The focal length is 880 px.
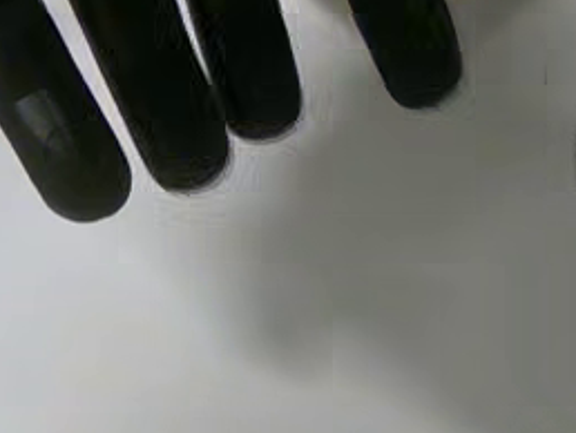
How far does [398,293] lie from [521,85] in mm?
48

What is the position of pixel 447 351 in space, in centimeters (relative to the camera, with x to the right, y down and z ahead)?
(2.9, 2.5, 15.8)

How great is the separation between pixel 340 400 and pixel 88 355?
0.088m

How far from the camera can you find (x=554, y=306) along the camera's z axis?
147 millimetres

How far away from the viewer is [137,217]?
0.241 meters

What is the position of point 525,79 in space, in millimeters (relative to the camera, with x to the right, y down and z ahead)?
(48, -27, 173)

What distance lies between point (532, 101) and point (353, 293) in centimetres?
5.2

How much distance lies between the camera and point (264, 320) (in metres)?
0.193

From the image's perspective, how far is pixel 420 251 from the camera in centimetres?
17.1

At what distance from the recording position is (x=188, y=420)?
0.197 meters

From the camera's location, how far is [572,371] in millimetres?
140

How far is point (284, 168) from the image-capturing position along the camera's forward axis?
20.8 cm

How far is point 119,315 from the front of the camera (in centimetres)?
22.9

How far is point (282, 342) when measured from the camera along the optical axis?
18.6cm

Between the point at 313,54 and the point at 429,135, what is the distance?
0.046 metres

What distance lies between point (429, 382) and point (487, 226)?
31 millimetres

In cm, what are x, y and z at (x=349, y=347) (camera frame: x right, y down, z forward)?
(1.2, 2.6, 17.3)
